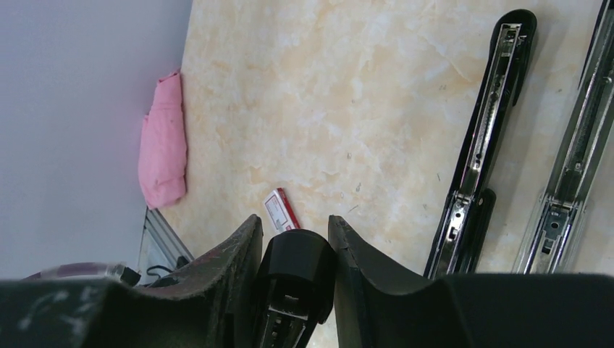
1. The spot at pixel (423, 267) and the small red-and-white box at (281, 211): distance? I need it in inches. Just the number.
7.8
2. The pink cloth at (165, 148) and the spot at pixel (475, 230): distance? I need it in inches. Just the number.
22.1
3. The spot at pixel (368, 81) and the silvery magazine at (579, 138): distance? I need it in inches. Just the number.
7.7
